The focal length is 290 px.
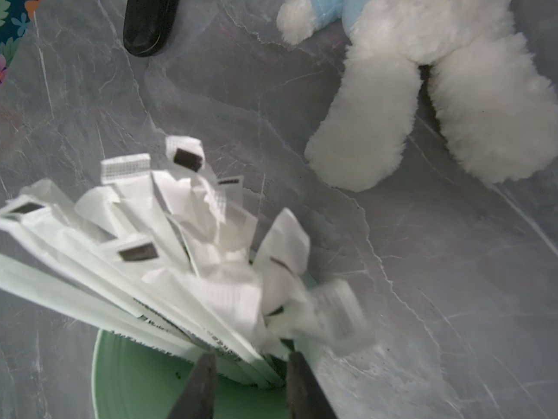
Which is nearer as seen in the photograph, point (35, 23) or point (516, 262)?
point (516, 262)

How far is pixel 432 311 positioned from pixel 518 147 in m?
0.13

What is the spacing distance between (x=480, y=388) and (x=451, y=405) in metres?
0.02

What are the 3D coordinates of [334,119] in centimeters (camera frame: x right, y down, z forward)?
(4.3, -6.7, 23.7)

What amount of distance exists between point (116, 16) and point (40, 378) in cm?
44.6

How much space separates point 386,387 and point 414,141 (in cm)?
19.4

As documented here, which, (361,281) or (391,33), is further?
(361,281)

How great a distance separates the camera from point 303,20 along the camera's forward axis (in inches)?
9.93

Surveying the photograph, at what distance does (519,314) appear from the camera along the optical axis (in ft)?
0.80

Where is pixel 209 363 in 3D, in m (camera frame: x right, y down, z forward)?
(-0.022, 0.044, 0.089)

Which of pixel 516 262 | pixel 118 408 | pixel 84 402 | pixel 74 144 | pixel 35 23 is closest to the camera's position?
pixel 118 408

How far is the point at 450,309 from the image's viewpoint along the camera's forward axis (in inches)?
9.84

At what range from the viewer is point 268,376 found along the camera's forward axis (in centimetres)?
14.1

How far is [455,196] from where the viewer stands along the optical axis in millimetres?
263

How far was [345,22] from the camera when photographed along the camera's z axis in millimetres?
243

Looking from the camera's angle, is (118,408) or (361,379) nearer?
(118,408)

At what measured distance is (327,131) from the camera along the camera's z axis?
0.787ft

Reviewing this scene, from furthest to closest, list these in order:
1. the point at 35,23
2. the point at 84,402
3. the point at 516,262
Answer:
1. the point at 35,23
2. the point at 84,402
3. the point at 516,262

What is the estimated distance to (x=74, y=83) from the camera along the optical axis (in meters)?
0.38

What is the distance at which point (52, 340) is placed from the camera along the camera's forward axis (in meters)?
0.31

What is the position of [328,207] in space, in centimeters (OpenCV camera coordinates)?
(4.4, -0.2, 28.1)

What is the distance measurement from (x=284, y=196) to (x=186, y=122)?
14.5 centimetres

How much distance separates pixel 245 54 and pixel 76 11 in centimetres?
30.2
